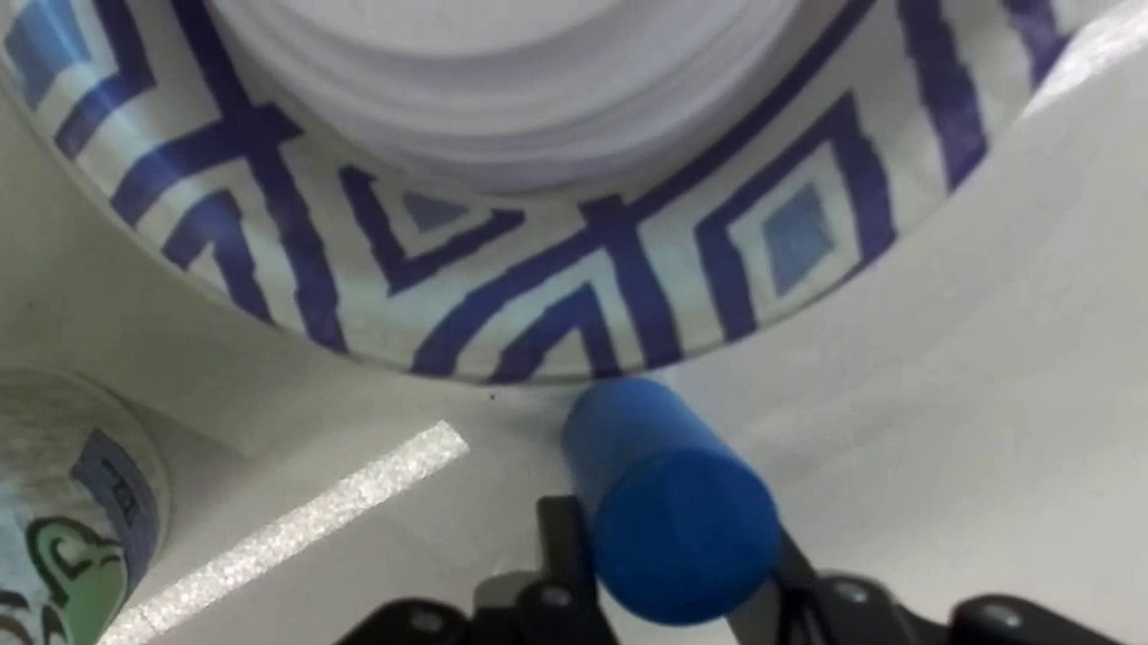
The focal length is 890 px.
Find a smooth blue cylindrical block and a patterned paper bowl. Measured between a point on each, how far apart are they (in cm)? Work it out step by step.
Smooth blue cylindrical block: pixel (676, 499), depth ≈ 14.0 cm
Patterned paper bowl: pixel (541, 289), depth ≈ 13.2 cm
Offset across the image ≈ 3.8 cm
Depth offset = 14.0 - 13.2 = 0.8 cm
Total distance = √(offset across the image² + depth offset²) = √(3.8² + 0.8²) = 3.9 cm
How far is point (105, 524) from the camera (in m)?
0.176
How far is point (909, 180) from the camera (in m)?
0.121
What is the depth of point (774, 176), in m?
0.129
